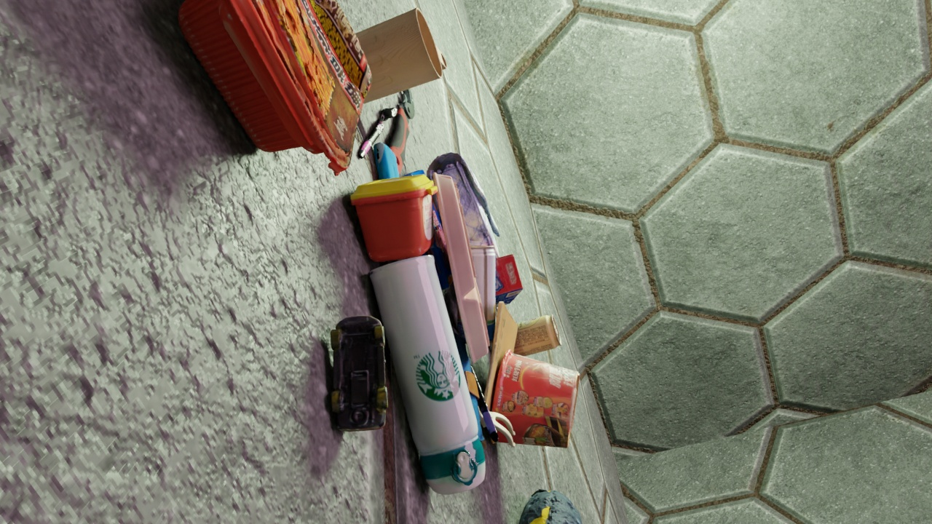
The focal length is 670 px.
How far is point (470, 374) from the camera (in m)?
0.831
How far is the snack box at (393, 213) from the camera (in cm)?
68.7
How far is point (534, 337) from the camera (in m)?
1.113
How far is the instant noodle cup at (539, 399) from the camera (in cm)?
95.5
